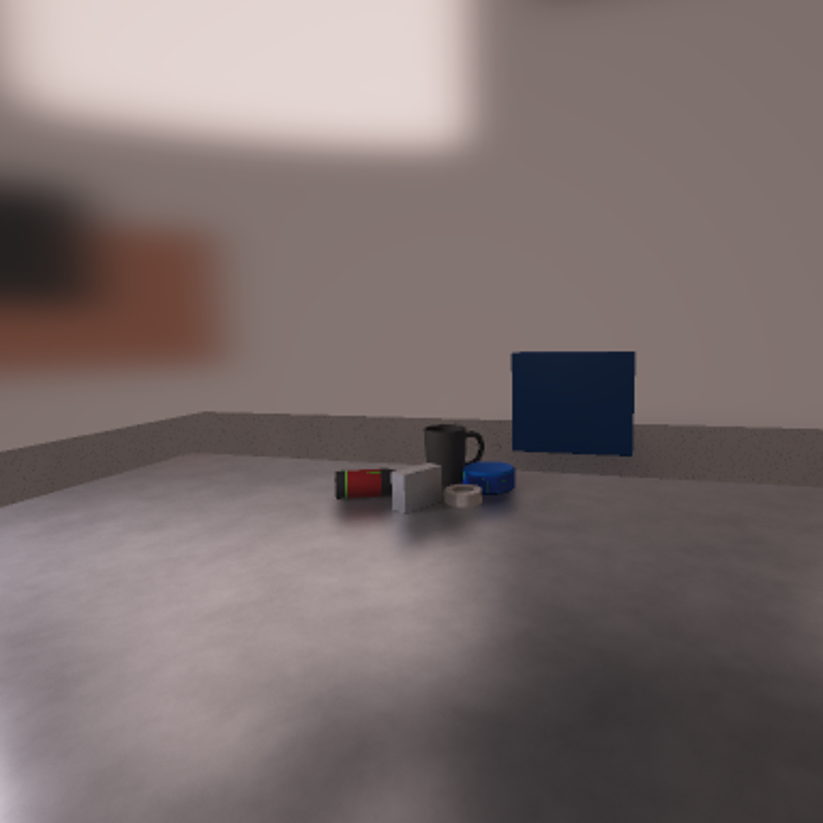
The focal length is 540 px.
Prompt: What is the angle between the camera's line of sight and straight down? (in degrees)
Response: 82°.

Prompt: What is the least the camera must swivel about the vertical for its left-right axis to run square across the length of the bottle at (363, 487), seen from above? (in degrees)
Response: 86°.

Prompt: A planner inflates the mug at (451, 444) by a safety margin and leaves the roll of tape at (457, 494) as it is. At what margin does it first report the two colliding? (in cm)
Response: 6.5cm.

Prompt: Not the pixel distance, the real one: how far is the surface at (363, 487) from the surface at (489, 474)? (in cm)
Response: 19.4cm.

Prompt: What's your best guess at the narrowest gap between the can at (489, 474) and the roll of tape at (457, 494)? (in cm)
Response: 1.2cm.

